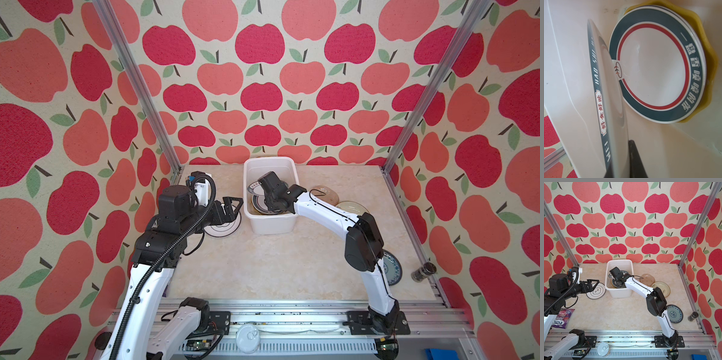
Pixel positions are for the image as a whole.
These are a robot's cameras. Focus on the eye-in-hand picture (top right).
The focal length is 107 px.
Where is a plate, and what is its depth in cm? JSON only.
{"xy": [652, 67], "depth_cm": 17.0}
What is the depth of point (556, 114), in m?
0.209
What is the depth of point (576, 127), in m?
0.204
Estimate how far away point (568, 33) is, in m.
0.173
